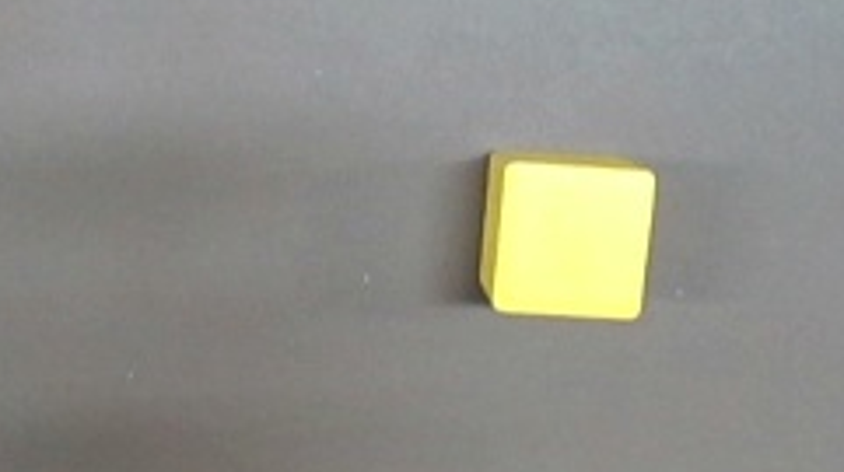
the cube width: 2.2 inches.
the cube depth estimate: 17.4 inches.
